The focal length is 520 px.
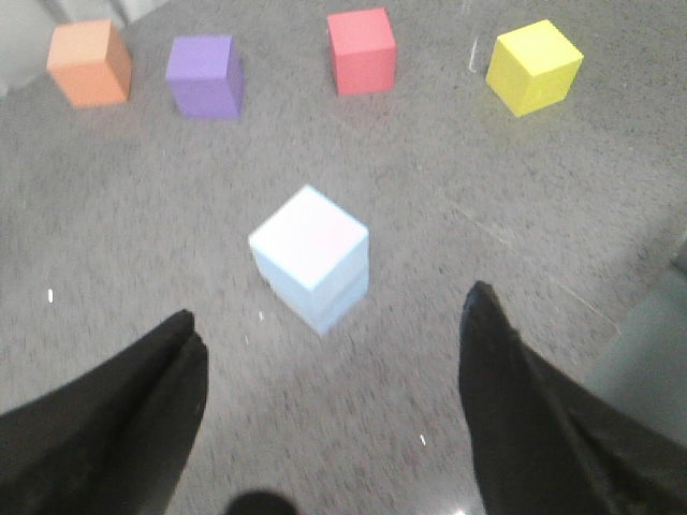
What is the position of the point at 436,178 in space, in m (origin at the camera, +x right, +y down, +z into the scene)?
(0.091, -0.054, 0.519)

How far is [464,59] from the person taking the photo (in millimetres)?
599

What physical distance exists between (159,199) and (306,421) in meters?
0.26

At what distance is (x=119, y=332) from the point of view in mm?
450

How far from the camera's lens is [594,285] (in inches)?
18.10

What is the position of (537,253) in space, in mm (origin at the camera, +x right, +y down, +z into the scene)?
(174, 18, 476)

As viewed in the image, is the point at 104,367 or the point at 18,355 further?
the point at 18,355

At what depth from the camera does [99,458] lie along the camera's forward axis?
2.86 inches

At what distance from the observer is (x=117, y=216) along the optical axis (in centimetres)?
50.9

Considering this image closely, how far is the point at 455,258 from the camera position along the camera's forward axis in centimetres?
47.6

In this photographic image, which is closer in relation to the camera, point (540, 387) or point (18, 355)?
point (540, 387)

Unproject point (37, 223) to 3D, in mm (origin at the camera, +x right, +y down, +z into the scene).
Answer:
(-293, -10, 507)

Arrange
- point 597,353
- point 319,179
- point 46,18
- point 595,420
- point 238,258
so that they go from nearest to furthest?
point 595,420 → point 597,353 → point 238,258 → point 319,179 → point 46,18

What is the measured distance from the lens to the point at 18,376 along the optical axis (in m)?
0.43

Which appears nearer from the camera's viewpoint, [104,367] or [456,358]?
[104,367]

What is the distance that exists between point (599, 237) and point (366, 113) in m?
0.26

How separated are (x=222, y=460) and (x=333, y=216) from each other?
0.668ft

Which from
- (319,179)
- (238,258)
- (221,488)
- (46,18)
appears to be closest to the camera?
(221,488)

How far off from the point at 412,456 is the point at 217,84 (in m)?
0.38

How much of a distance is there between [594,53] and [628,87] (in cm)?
5.9

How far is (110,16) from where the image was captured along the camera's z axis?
0.62 metres

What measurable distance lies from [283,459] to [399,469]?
0.284 ft

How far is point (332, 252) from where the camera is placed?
1.151 feet
